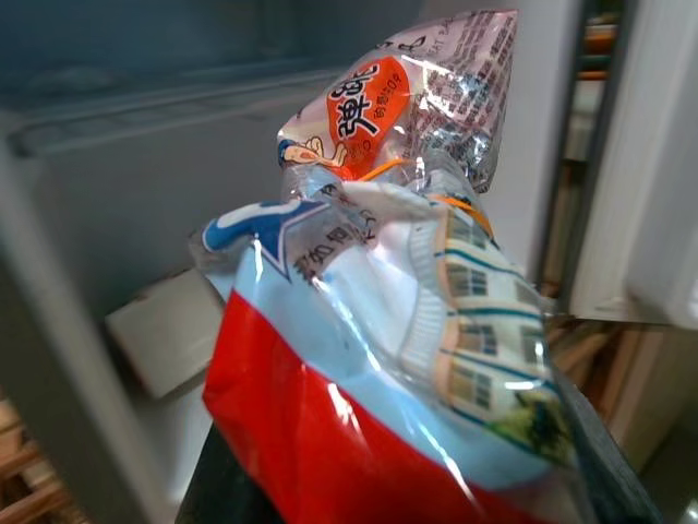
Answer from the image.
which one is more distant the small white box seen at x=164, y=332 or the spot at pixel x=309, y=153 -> the small white box seen at x=164, y=332
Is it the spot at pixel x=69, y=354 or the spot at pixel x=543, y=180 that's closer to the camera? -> the spot at pixel x=69, y=354
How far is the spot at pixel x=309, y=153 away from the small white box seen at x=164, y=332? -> 23.5 centimetres
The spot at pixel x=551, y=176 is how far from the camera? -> 37.5 centimetres
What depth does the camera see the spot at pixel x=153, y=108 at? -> 34.3 centimetres
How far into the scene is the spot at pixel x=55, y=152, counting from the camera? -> 26.4 centimetres
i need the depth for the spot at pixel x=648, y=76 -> 29.9 centimetres
